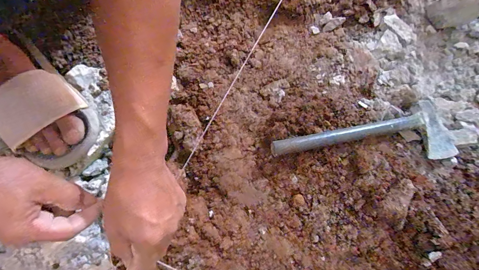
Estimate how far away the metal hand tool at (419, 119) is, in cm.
39.1
